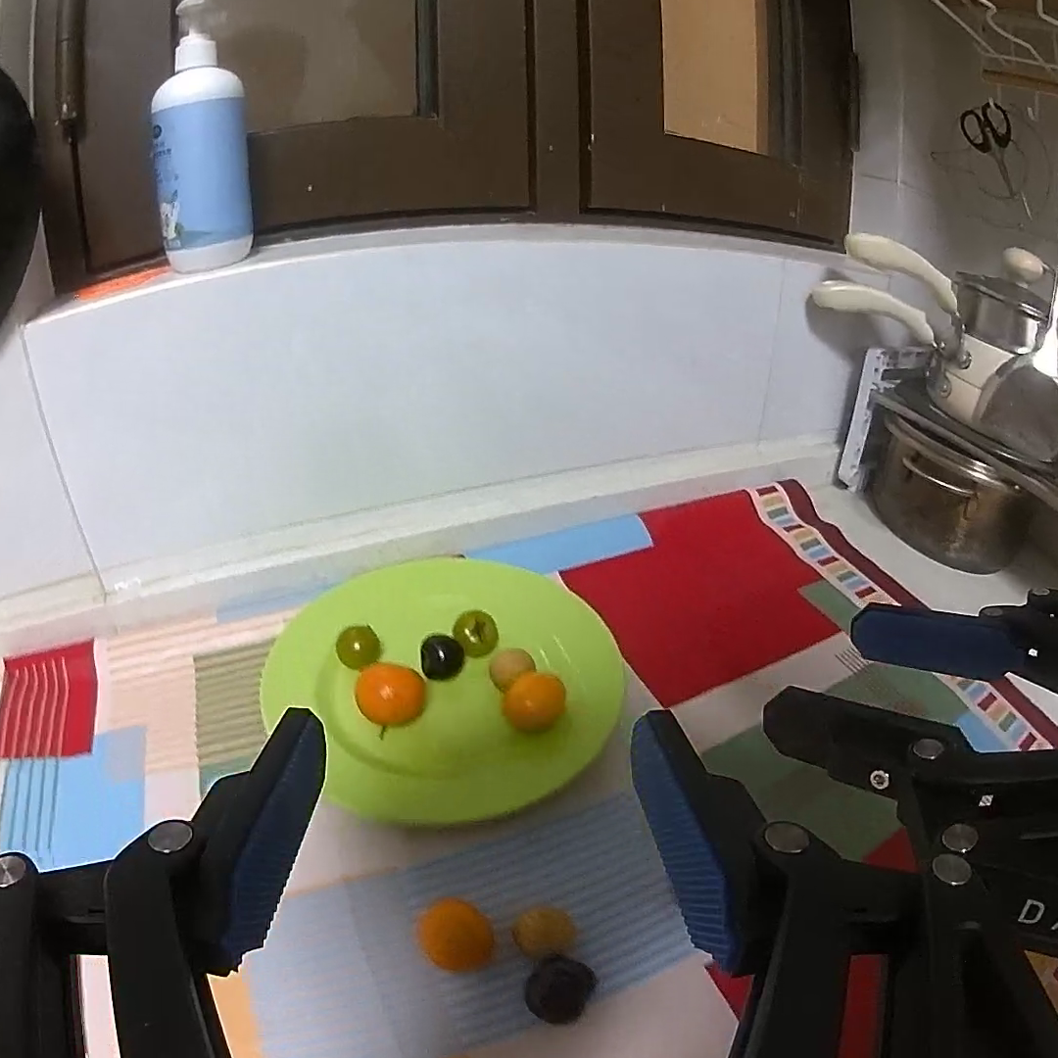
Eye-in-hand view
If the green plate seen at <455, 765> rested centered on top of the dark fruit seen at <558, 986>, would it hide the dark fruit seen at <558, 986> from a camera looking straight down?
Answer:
yes
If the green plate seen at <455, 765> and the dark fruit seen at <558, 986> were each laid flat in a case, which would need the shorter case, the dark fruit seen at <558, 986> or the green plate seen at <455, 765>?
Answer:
the dark fruit
